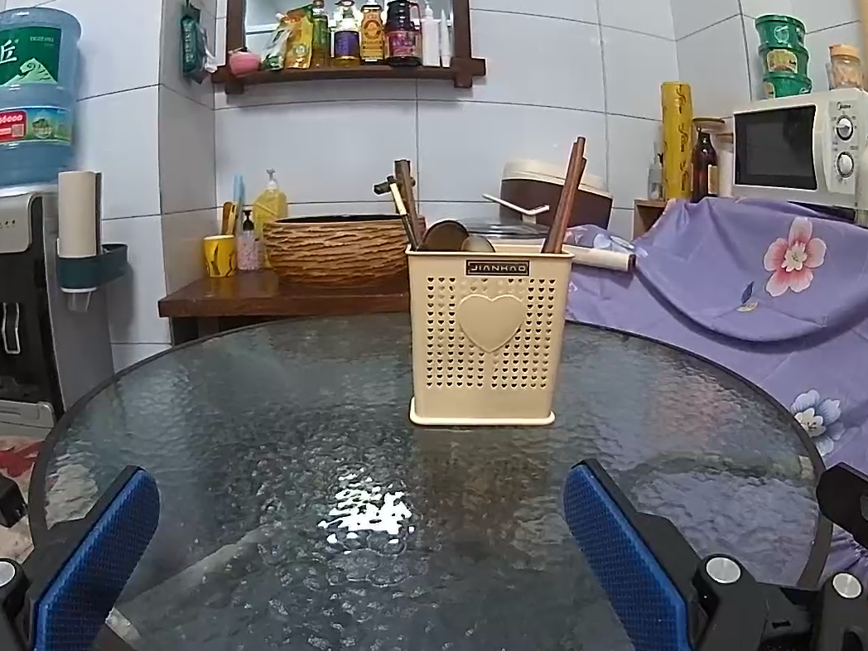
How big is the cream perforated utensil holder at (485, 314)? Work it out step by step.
True span ≈ 13.1 cm
Opposite edges: (412, 337), (562, 335)
Apparent span = √((562 - 412)² + (337 - 335)²) = 150 px
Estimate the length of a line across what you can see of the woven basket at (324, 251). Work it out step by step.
True span ≈ 14.5 cm
Opposite edges: (333, 217), (336, 286)
Apparent span = √((336 - 333)² + (286 - 217)²) = 69 px
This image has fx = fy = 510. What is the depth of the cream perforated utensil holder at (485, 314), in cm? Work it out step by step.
Distance from the camera = focal length × true span / apparent span = 510 × 13.1 / 150 = 44.5 cm
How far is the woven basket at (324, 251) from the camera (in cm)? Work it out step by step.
Distance from the camera = focal length × true span / apparent span = 510 × 14.5 / 69 = 107.2 cm
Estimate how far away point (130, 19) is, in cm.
94.4
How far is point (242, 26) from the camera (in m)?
1.30
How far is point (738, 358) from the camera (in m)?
0.73
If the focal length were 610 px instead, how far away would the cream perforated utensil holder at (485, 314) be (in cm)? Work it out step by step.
Distance from the camera = focal length × true span / apparent span = 610 × 13.1 / 150 = 53.3 cm
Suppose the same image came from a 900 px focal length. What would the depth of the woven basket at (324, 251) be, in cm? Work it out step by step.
Distance from the camera = focal length × true span / apparent span = 900 × 14.5 / 69 = 189.1 cm
